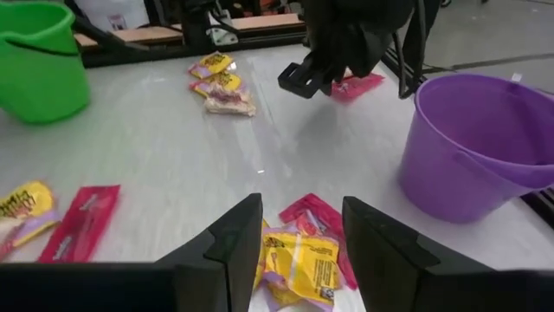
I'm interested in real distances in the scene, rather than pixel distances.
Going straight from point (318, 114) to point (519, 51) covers 294 centimeters.
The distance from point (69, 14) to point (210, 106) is 23 centimeters.
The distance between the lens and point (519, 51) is 241 centimeters.
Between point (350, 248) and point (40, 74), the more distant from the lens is point (40, 74).
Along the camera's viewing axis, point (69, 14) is 39 centimeters out.
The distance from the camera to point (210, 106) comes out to 45 centimeters.
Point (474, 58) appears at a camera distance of 235 centimeters.
